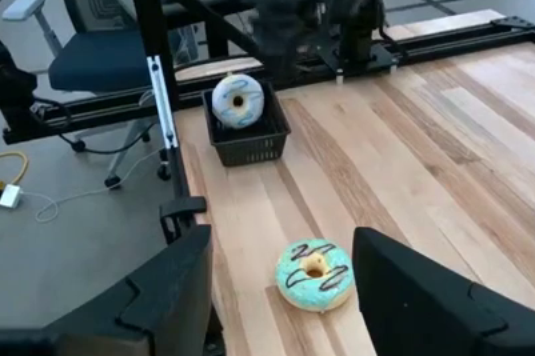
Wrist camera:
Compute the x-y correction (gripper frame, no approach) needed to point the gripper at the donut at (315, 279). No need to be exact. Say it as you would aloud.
Right: sixty-one millimetres / down: two hundred three millimetres.
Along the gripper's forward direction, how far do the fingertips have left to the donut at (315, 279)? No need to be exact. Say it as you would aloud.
Two hundred seventy-eight millimetres.
